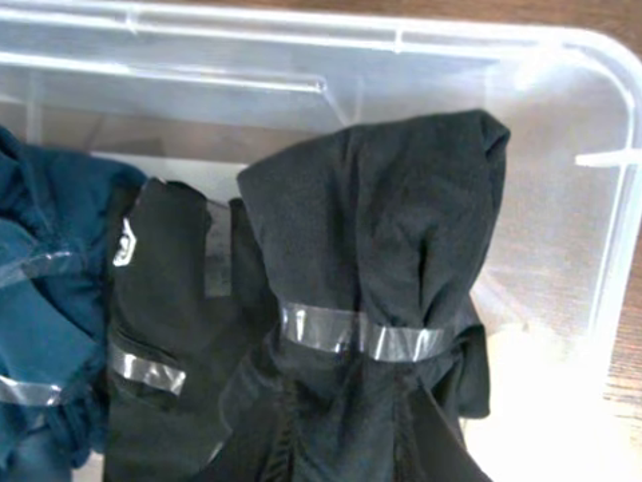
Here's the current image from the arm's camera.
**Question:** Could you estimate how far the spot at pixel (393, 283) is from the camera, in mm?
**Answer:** 144 mm.

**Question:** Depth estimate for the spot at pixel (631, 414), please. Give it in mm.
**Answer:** 259 mm.

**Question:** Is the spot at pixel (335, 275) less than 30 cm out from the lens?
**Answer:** Yep.

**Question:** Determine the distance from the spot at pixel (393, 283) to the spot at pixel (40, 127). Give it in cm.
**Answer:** 26.7 cm.

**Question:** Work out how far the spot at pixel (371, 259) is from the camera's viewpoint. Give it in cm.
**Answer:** 14.4 cm.

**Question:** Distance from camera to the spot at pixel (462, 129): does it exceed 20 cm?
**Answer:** Nope.

